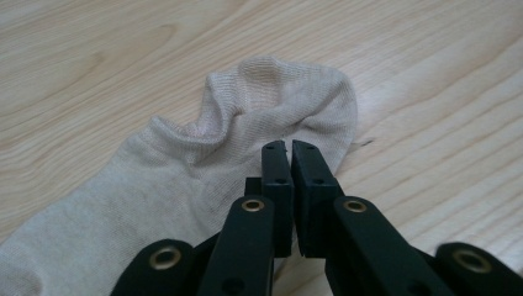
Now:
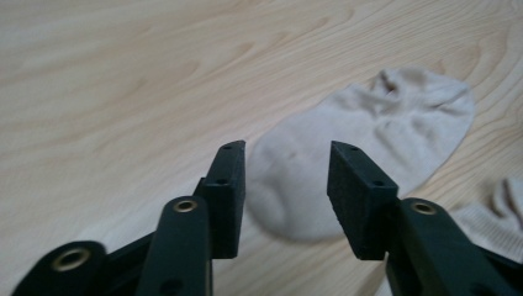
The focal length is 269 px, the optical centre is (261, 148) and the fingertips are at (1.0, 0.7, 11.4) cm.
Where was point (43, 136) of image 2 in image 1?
out of view
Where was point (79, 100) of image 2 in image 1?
[16, 88]
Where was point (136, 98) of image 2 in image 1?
[91, 81]
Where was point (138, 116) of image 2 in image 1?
[93, 109]
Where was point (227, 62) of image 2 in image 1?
[216, 22]
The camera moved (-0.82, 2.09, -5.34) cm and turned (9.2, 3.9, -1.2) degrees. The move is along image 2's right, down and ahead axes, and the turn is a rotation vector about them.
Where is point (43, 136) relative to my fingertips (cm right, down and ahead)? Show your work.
In image 1: out of view, so can't triangulate
Depth ≈ 16.8 cm
Right of the camera ≈ -13.8 cm
Down from the camera ≈ -0.8 cm
Offset = (right, down, depth) - fingertips = (-13.8, -0.8, 16.8) - (1.0, 0.7, 11.4) = (-14.8, -1.5, 5.4) cm
Would closing now pinch that exact spot? no
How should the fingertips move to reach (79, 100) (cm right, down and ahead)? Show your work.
In image 1: (16, 88)
Lens distortion: small
Without the rotation = (16, 88) rotated by (-9.2, -3.9, 1.2) degrees = (-12, 124)
Shift in x = -12 - 79 = -91 px
Pixels from centre = -12 - 261 = -273 px
Depth = (focal length × move right - pixels from centre × move ahead) / shift = (269 × (-0.82) - (-273) × (-5.34)) / (-91) = (-220.58 - 1457.82) / (-91) = -1678.4 / (-91) = 18.4 cm
Right of the camera ≈ -12.6 cm
Down from the camera ≈ -3.3 cm
Offset = (right, down, depth) - fingertips = (-12.6, -3.3, 18.4) - (1.0, 0.7, 11.4) = (-13.6, -4.0, 7.0) cm
Would closing now pinch that exact spot? no
